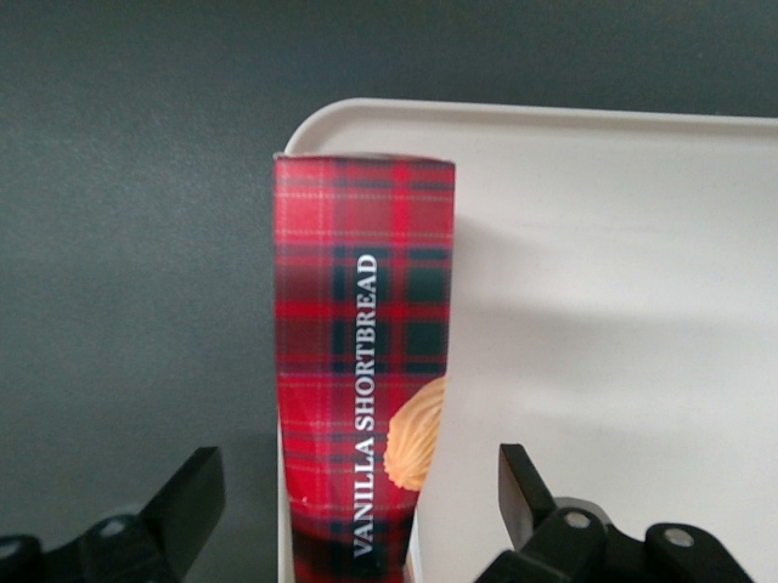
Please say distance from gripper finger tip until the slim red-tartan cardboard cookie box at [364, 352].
approximately 2.6 inches
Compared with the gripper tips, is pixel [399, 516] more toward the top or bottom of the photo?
bottom
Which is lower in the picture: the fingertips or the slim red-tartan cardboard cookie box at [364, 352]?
the fingertips
